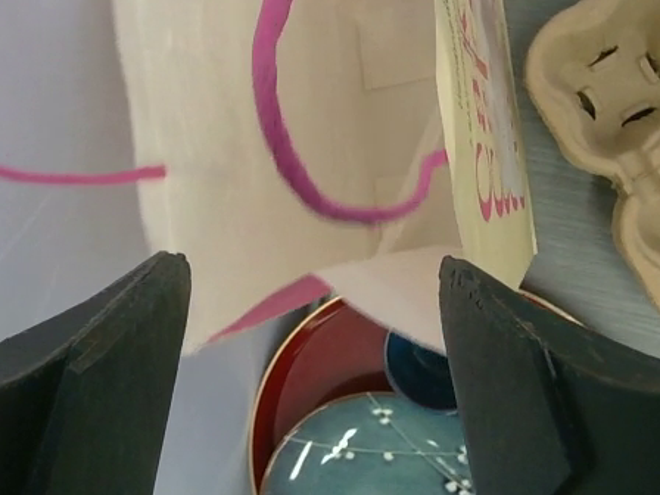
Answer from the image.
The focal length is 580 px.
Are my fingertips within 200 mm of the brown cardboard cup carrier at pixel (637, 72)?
No.

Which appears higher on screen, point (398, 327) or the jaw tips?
The jaw tips.

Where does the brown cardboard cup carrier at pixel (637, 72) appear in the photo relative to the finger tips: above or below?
Above.

